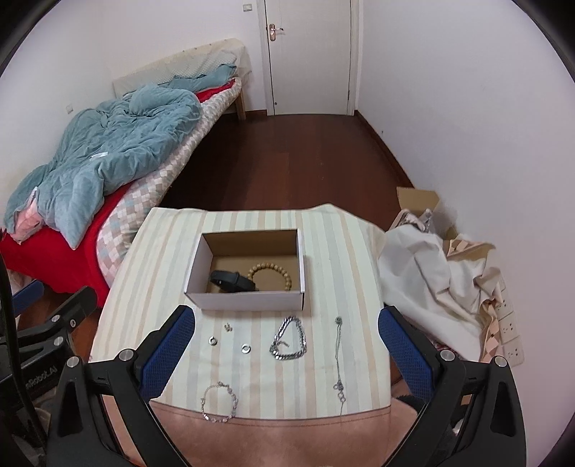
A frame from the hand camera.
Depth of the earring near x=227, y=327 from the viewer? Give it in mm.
Roughly 339 mm.

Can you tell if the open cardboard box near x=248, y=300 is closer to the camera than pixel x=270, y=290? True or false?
True.

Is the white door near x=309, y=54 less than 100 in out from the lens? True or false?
True.

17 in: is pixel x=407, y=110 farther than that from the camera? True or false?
True.

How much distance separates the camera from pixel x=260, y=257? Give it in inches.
Roughly 16.7 in.

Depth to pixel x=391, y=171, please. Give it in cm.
Roughly 137.5 cm.

